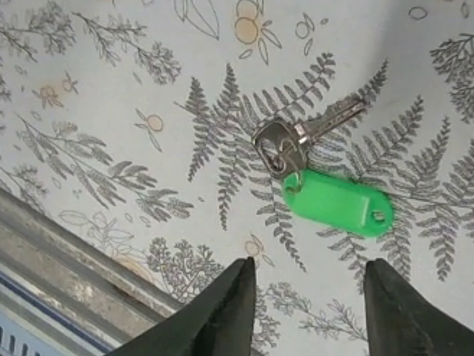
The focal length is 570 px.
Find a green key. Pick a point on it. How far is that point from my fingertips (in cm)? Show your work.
Where the fingertips would meet: pixel (310, 268), depth ≈ 14.9 cm
Green key: pixel (345, 205), depth ≈ 23.5 cm
Forward = object depth − fingertip depth = 23.5 − 14.9 = 8.6 cm
Right of the fingertips ≈ 1.4 cm
Down from the fingertips ≈ -1.6 cm
Straight-line distance = √(forward² + right² + down²) = √(8.6² + 1.4² + (-1.6)²) = 8.9 cm
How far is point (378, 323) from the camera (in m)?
0.111
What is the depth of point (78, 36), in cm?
25.9
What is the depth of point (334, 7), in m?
0.209
